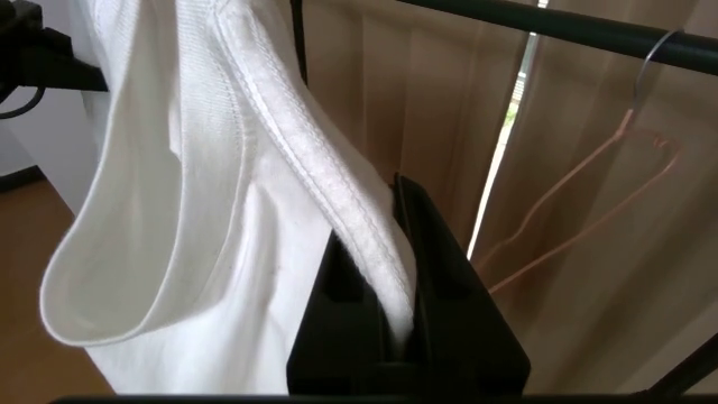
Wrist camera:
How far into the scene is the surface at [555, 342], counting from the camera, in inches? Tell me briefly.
Maybe 35.3 inches.
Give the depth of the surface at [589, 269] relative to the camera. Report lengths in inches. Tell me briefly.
I'd say 28.4 inches.
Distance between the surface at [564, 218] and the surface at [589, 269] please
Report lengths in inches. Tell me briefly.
That's roughly 4.6 inches.
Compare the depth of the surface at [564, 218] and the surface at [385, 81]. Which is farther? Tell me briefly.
That would be the surface at [385, 81].
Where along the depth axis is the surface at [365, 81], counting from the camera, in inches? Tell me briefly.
The camera is 38.7 inches from the surface at [365, 81].
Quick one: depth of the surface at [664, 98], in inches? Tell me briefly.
I'd estimate 19.5 inches.
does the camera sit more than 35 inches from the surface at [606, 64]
No
